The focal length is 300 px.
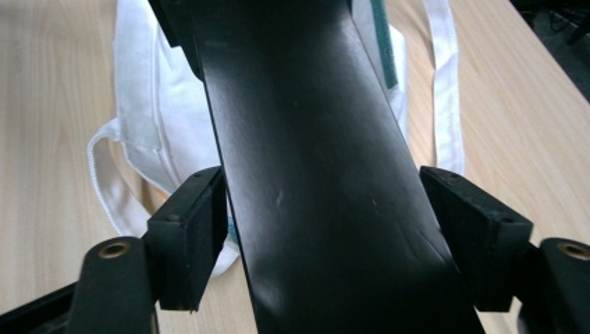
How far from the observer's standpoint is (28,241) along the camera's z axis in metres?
0.214

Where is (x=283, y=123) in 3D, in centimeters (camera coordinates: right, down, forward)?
(-0.3, -1.2, 8.3)

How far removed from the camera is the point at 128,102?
22.6 centimetres

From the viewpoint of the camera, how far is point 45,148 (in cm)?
24.1

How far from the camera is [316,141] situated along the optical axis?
8.2 cm

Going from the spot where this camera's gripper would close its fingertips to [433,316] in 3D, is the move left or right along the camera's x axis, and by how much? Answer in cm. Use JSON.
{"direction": "right", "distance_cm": 1.8}

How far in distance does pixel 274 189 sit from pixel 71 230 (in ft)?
0.712

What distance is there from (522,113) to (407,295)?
0.362 metres

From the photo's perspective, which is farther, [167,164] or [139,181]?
[139,181]

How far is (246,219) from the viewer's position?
0.077m

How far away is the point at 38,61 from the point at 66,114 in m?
0.064

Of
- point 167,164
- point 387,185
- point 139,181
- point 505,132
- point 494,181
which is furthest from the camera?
point 505,132

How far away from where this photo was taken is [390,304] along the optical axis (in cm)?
6.1

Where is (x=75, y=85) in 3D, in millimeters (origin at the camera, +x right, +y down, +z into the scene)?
(-193, -72, 265)

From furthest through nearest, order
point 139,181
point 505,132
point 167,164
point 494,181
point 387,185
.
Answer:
point 505,132 → point 494,181 → point 139,181 → point 167,164 → point 387,185

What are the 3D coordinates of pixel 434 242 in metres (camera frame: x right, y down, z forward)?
(0.029, 0.016, 0.062)

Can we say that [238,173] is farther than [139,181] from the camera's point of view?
No

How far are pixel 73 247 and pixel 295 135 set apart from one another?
21.9cm

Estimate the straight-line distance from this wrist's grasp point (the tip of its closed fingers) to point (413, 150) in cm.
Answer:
20.7

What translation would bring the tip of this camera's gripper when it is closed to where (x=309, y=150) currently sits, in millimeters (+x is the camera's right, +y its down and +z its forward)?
(-5, -11, -31)

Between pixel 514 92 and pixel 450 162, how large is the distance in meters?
0.145

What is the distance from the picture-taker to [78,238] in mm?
219

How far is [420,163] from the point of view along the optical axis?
285 millimetres

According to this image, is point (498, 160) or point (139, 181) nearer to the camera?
point (139, 181)

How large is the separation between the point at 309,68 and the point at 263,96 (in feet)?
0.053

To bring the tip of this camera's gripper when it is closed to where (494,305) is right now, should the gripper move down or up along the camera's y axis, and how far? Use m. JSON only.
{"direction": "down", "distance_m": 0.026}

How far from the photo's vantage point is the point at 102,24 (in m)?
0.295
